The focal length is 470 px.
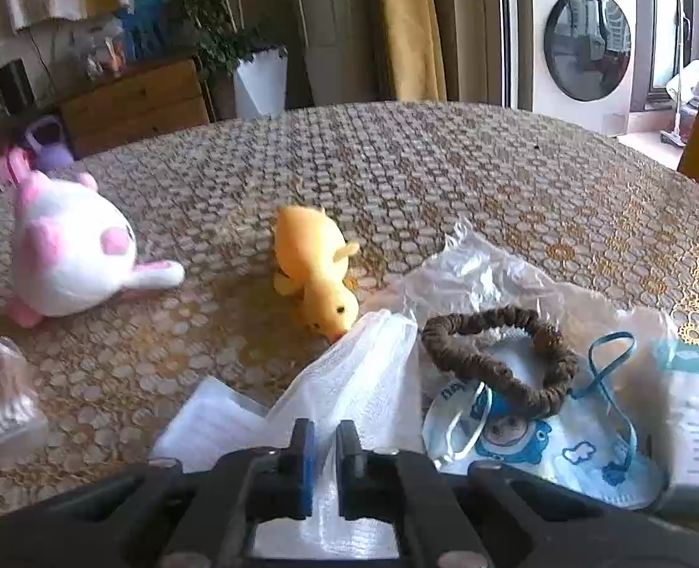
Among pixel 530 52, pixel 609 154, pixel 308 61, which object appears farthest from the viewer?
pixel 308 61

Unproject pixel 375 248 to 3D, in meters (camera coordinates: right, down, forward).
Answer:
(0.017, -0.024, 0.307)

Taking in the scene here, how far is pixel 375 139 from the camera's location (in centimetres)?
46.8

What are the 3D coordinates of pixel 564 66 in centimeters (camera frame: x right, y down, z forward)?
(79.6, -81.5, 147.4)

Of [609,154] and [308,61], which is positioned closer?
[609,154]

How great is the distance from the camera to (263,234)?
338 millimetres

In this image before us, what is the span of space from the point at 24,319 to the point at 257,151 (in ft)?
0.96

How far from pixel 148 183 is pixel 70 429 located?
1.037 feet

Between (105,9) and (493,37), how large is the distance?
136.3 centimetres

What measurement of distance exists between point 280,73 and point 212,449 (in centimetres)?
166.7

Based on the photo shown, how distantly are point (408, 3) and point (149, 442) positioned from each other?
1.47 metres

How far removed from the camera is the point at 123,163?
20.96 inches

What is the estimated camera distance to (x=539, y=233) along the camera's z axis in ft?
0.99

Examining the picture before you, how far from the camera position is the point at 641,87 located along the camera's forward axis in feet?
5.59

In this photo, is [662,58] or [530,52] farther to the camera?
[662,58]

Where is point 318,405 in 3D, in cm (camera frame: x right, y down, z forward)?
(-1.1, 4.2, 15.7)

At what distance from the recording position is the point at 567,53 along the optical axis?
145.0cm

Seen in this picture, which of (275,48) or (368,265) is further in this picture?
(275,48)

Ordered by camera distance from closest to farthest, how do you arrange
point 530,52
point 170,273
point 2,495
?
1. point 2,495
2. point 170,273
3. point 530,52

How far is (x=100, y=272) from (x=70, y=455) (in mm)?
109

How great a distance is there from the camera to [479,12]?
1.28 meters

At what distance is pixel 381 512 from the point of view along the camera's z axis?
0.09 meters

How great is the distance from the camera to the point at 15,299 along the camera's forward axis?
0.28m
